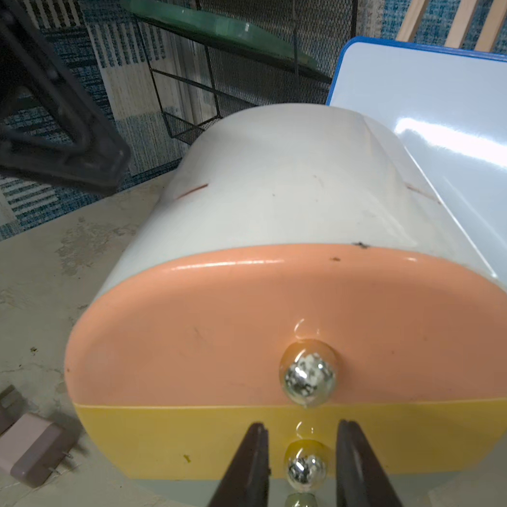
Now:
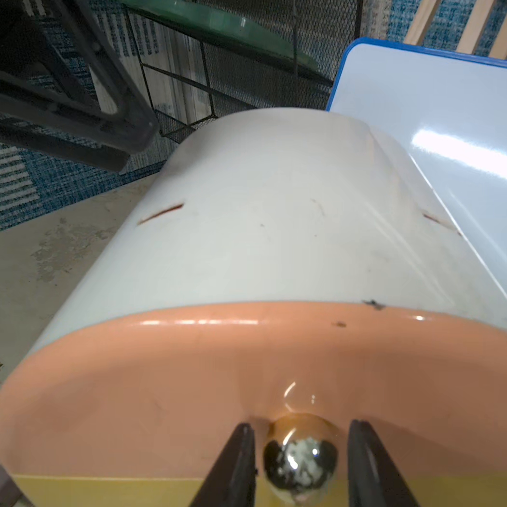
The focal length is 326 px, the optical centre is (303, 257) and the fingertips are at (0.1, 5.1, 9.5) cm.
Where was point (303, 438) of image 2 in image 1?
[310, 353]
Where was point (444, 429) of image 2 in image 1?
[422, 355]
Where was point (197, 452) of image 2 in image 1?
[229, 378]
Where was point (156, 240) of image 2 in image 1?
[188, 210]
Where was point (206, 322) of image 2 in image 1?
[233, 268]
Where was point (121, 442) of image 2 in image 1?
[167, 370]
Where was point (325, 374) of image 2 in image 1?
[326, 301]
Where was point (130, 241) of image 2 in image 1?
[168, 212]
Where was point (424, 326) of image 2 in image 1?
[400, 261]
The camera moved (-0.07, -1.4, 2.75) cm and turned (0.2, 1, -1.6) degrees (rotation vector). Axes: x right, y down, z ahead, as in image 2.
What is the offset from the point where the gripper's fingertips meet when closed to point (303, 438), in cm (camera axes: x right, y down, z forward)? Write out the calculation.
In image 1: (310, 353)
Lens distortion: small
Corrected for the turn = (310, 353) rotated by (-0.2, -1, 1.6) degrees = (302, 354)
Parallax in y = 354 - 438 = -84 px
Pixels from centre = 354 - 257 = 97 px
Depth = (focal length · move down - pixels from centre · move ahead) / parallax = (326 · (-1.4) - 97 · 2.75) / (-84) = (-456.4 - 266.75) / (-84) = -723.15 / (-84) = 8.6 cm
Right of the camera ≈ 0.0 cm
Down from the camera ≈ 4.5 cm
Offset = (right, down, depth) - fingertips = (0.0, 4.5, 8.6) - (0.1, 5.1, 9.5) = (-0.1, -0.6, -0.9) cm
Between the fingers? yes
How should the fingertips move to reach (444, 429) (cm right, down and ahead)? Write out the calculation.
In image 1: (422, 355)
Lens distortion: small
Corrected for the turn = (422, 355) rotated by (-0.2, -1, 1.6) degrees = (413, 359)
Parallax in y = 359 - 429 = -70 px
Pixels from centre = 359 - 257 = 102 px
Depth = (focal length · move down - pixels from centre · move ahead) / parallax = (326 · (-1.4) - 102 · 2.75) / (-70) = (-456.4 - 280.5) / (-70) = -736.9 / (-70) = 10.5 cm
Right of the camera ≈ 4.6 cm
Down from the camera ≈ 5.2 cm
Offset = (right, down, depth) - fingertips = (4.6, 5.2, 10.5) - (0.1, 5.1, 9.5) = (4.5, 0.1, 1.0) cm
Between the fingers? maybe
